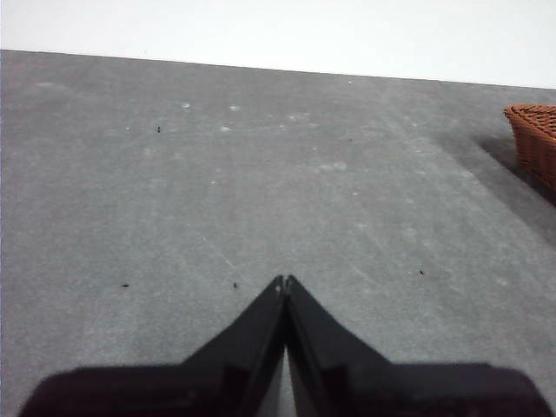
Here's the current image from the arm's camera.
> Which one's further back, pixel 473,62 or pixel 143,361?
pixel 473,62
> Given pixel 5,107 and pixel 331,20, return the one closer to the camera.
pixel 5,107
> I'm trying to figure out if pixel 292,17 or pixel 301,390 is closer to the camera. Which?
pixel 301,390
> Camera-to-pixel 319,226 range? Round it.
0.34 metres
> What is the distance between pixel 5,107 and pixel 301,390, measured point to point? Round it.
0.51 metres
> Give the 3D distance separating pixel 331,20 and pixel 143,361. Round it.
0.64 metres
